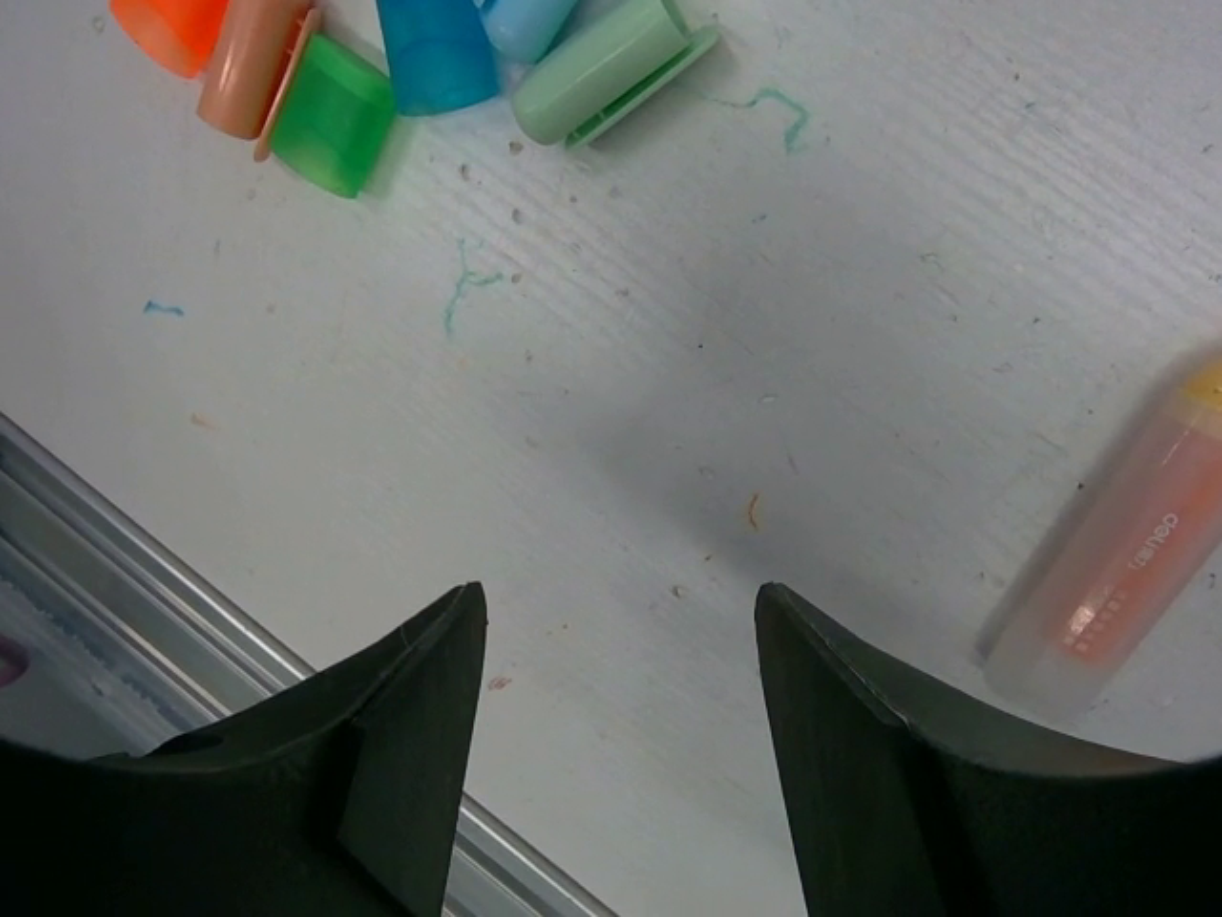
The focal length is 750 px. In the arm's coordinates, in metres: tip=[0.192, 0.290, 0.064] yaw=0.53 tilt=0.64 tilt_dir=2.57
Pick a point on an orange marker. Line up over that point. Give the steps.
Orange marker: at (1152, 526)
Spot straight below the gripper: (685, 480)
Gap right in the picture ≈ 0.103 m
Gap up in the picture ≈ 0.005 m (measured parallel to the ground, though from here the point appears below the landing spot)
Picture right, in the arm's axes = (cos(yaw), sin(yaw)) = (cos(0.53), sin(0.53)) = (0.863, 0.506)
Picture up, in the arm's axes = (-sin(yaw), cos(yaw)) = (-0.506, 0.863)
Move = gap right · picture right + gap up · picture up = 0.103 · (0.863, 0.506) + 0.005 · (-0.506, 0.863) = (0.086, 0.056) m
Goal = tip + move = (0.192, 0.290) + (0.086, 0.056) = (0.278, 0.346) m
Length of the move = √(0.086² + 0.056²) = 0.103 m
Already lined up (within 0.02 m)? 0.103 ≥ 0.02, so no
